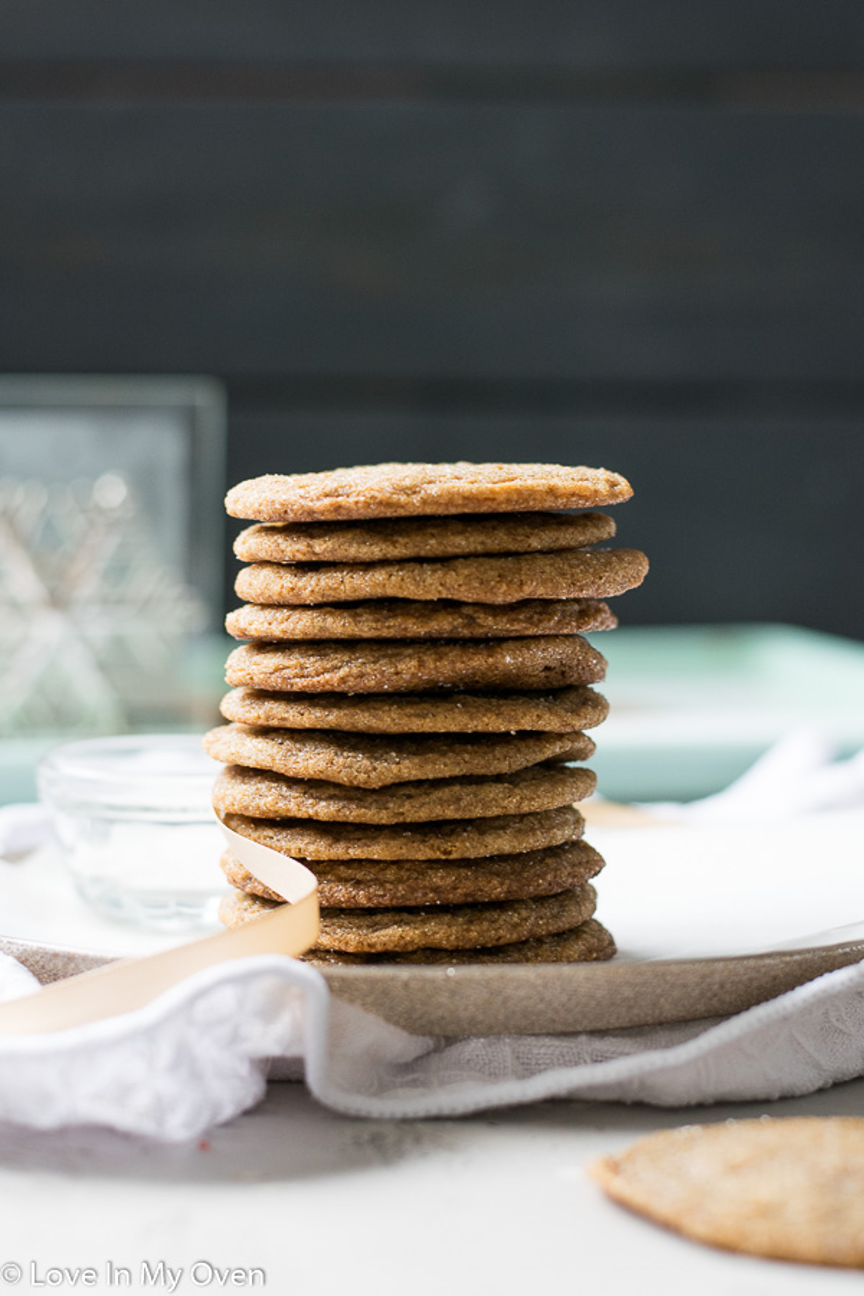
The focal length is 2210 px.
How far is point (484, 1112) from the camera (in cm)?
37.2
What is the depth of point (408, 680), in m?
0.403
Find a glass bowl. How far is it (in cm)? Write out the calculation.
Position in the image: (138, 827)
Edge pixels: (87, 739), (198, 928)
Size in pixels = sqrt((198 - 87)**2 + (928 - 739)**2) = 219 px
Actual size ~ 4.7 cm
Depth = focal length * actual size / size in pixels = 2210 * 4.7 / 219 = 47.4 cm
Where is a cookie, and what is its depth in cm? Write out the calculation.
Position in the image: (451, 578)
Edge pixels: (235, 586), (647, 569)
Size in pixels = sqrt((647 - 235)**2 + (586 - 569)**2) = 412 px
Actual size ~ 7.5 cm
Depth = focal length * actual size / size in pixels = 2210 * 7.5 / 412 = 40.2 cm
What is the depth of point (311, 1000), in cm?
36.0
